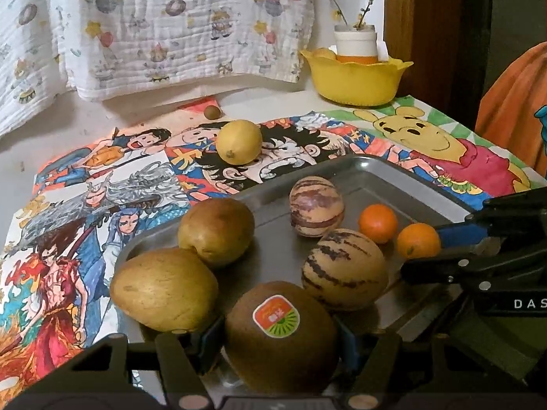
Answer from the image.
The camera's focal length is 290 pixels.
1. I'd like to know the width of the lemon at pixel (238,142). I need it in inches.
about 2.2 in
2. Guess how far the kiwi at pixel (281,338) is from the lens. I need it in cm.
about 11.9 cm
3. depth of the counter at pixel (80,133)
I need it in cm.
about 41.5 cm
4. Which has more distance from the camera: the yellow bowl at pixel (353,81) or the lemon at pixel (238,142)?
the yellow bowl
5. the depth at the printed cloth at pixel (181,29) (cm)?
about 36.9 cm
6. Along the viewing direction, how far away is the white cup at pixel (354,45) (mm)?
about 417 mm
